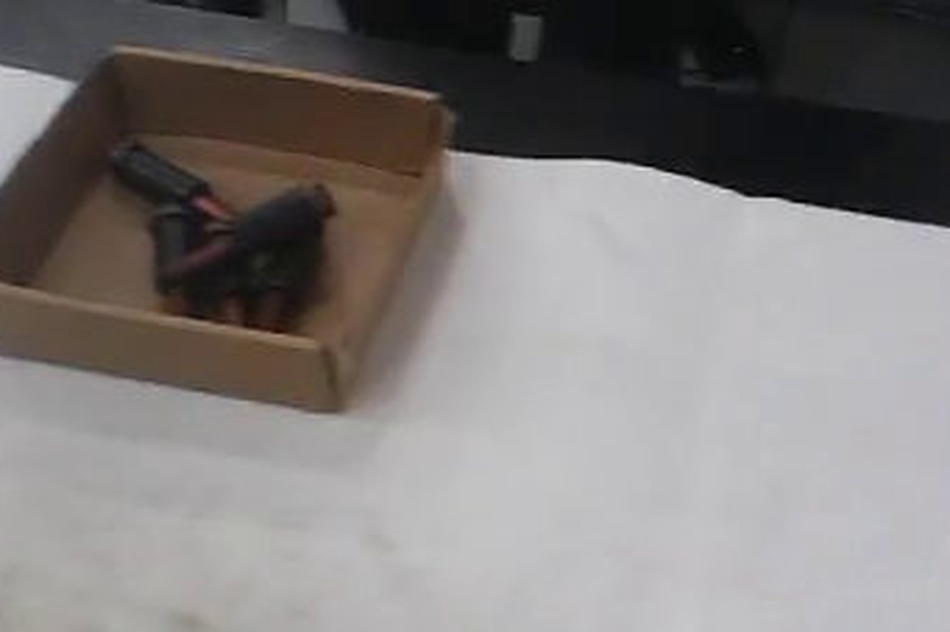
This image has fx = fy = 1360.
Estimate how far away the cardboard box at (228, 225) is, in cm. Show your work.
Actual span ≈ 17.0 cm
Opposite edges: (4, 185), (404, 258)
Apparent span = √((404 - 4)² + (258 - 185)²) = 407 px
Distance = focal length × actual span / apparent span = 1360 × 17.0 / 407 = 56.8 cm
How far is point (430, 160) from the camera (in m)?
0.586
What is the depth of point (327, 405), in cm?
54.2
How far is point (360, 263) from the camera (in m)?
0.592
